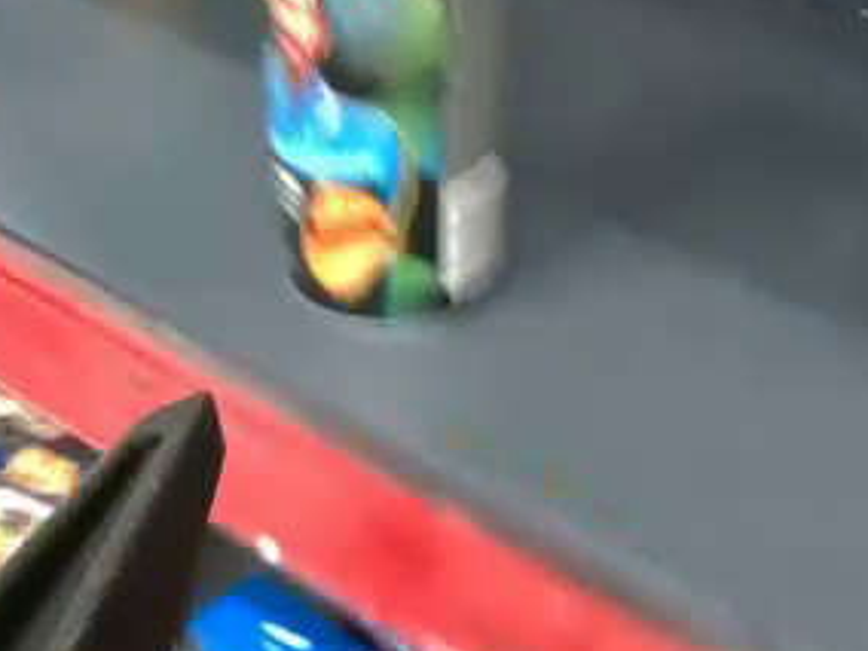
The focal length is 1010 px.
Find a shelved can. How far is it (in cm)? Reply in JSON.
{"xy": [383, 47], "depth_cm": 22.5}
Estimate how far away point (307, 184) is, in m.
0.26
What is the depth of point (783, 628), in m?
0.23
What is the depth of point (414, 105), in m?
0.24
